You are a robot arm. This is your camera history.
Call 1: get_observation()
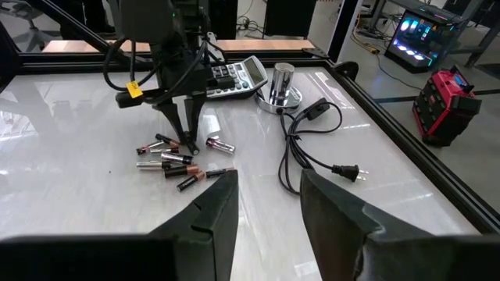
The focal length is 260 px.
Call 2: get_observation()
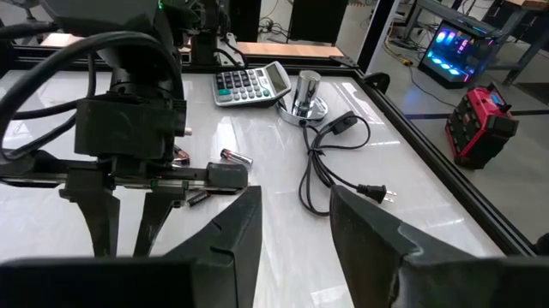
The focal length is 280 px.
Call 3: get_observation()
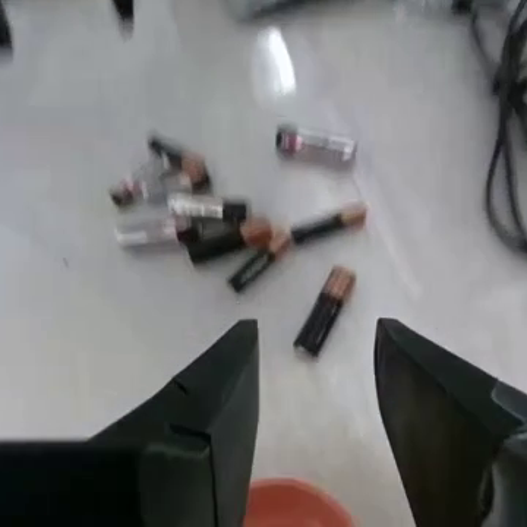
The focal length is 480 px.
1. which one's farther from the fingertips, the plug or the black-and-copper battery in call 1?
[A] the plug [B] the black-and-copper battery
[A] the plug
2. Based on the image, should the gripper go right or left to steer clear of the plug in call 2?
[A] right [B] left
[B] left
